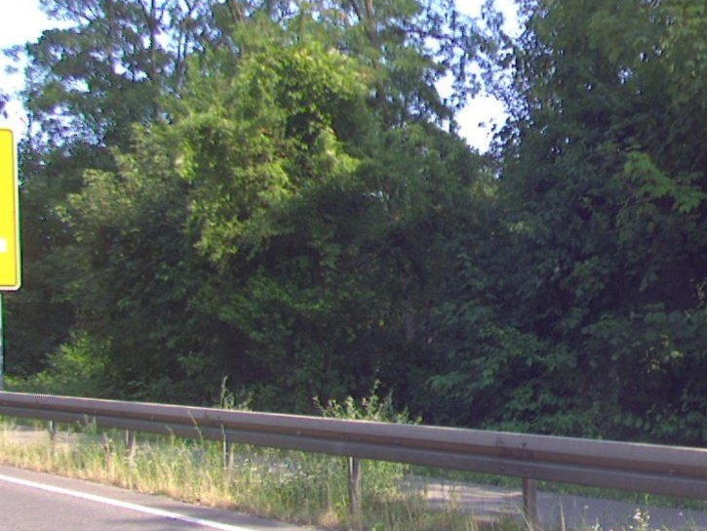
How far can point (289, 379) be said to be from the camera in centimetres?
1585

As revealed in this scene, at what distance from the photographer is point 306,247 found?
16.0 meters

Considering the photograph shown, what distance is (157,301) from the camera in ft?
62.0

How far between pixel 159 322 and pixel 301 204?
549 cm

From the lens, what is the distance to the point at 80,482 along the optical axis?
11.0 metres

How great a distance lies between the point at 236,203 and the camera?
598 inches

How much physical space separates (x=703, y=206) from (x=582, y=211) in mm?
2285

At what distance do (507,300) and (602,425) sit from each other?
4576 mm

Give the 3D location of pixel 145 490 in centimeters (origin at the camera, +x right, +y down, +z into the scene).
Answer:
(-202, 218, 1004)

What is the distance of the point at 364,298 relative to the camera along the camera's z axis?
1571 cm

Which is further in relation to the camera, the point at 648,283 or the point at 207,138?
the point at 207,138

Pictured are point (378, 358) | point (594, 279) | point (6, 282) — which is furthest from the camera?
point (6, 282)

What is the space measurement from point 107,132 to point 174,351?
18.3m

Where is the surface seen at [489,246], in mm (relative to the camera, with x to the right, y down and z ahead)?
(2024, -279, 14342)

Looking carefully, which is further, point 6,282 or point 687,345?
point 6,282

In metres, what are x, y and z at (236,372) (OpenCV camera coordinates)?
(-1.94, 1.79, 17.12)

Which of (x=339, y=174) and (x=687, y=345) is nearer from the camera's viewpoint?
(x=687, y=345)

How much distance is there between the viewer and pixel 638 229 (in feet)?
34.6

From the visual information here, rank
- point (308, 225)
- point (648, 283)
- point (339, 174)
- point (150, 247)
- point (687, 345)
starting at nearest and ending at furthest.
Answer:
point (687, 345), point (648, 283), point (339, 174), point (308, 225), point (150, 247)

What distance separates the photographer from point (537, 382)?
12117 mm

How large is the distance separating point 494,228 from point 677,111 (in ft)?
11.6

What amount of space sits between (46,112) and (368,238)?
25907 mm

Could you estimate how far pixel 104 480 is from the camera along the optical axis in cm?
1079
